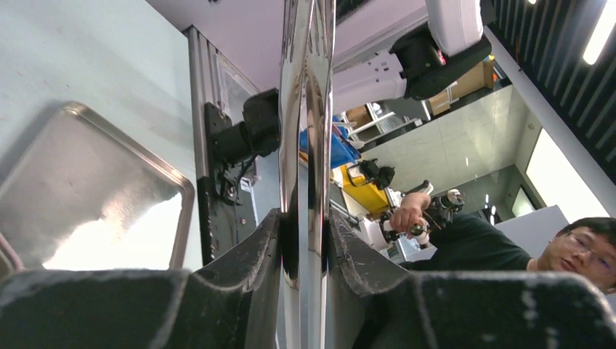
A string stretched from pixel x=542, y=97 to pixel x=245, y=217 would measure 3.9 m.
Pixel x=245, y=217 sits 0.5 m from the camera.
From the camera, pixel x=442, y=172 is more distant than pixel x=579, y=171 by 1.3 m.
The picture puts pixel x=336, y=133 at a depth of 1.0 m.
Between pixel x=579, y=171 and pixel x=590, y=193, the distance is 0.3 m.
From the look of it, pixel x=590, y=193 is 3.1 m from the camera.
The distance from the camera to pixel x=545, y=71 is 3.2 m.
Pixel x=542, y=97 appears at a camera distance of 3.3 m.
